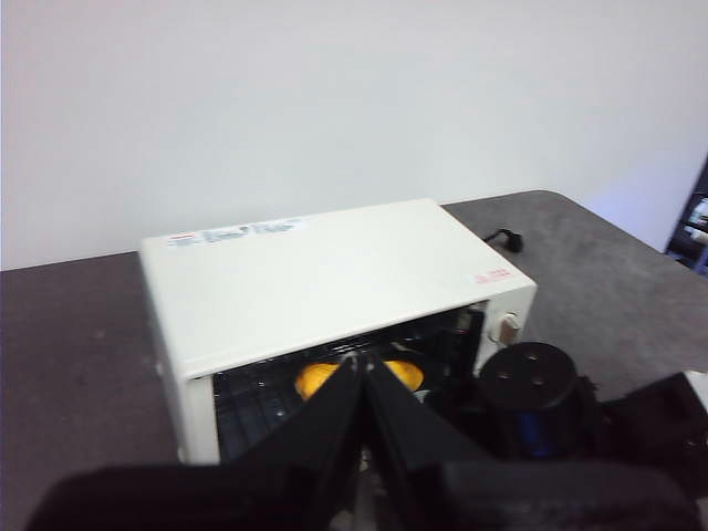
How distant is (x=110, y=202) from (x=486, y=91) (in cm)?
68.5

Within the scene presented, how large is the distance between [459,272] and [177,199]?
0.516m

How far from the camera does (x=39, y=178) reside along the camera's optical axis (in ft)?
2.344

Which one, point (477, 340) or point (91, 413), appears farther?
point (91, 413)

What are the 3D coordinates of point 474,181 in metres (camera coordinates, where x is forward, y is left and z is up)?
(1.061, -0.235, 0.178)

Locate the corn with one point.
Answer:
(315, 379)

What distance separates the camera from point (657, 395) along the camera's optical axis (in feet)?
0.953

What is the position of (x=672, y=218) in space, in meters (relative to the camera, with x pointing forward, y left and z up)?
(1.484, -0.909, 0.141)

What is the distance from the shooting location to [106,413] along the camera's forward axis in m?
0.567

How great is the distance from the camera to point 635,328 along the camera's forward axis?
30.50 inches

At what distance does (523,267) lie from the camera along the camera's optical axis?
88.3cm

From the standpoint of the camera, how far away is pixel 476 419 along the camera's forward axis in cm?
29.8

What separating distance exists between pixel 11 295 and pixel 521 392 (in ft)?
2.370

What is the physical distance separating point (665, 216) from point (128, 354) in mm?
1453

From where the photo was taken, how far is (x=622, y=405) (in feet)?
0.978

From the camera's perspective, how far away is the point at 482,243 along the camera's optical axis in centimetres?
55.7

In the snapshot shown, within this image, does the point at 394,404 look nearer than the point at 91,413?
Yes

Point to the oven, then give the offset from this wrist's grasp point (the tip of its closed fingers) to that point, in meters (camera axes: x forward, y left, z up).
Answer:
(322,271), offset (0.359, 0.039, 0.025)

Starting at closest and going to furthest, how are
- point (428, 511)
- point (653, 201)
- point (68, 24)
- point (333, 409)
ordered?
point (428, 511) → point (333, 409) → point (68, 24) → point (653, 201)
